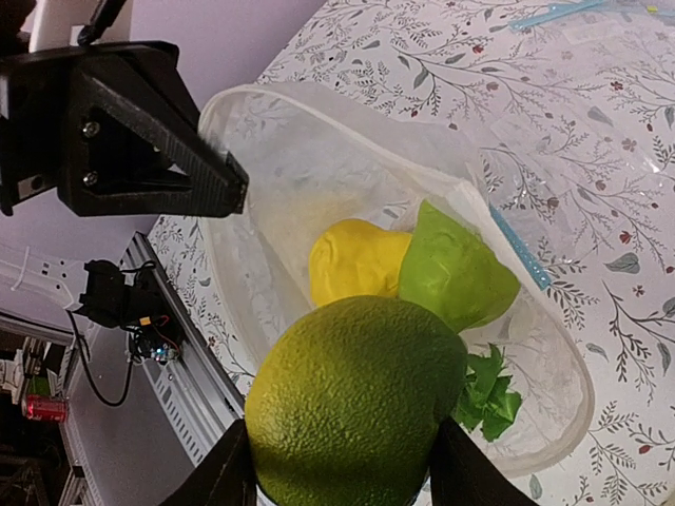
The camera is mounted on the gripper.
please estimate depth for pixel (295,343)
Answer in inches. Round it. 3 inches.
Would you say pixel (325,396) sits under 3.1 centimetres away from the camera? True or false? False.
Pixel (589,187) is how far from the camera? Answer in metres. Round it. 0.28 metres.
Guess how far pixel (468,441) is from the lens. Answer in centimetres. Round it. 8 centimetres.
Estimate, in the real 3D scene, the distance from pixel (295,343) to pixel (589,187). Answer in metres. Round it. 0.32 metres.
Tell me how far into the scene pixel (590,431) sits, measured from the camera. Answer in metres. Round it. 0.22 metres.
